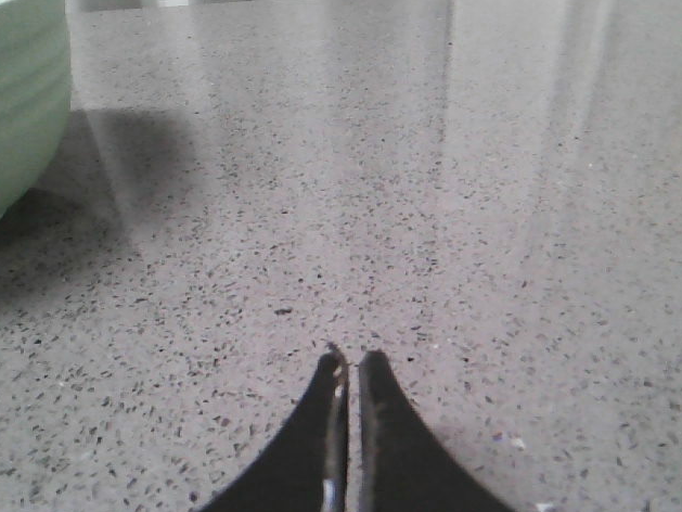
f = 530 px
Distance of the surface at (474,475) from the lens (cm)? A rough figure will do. 14 cm
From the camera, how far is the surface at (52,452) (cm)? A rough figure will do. 15 cm
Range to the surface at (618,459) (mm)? 143 mm
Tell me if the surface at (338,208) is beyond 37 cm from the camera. no
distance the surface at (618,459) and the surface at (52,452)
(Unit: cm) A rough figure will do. 16 cm
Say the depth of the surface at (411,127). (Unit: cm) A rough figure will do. 31 cm
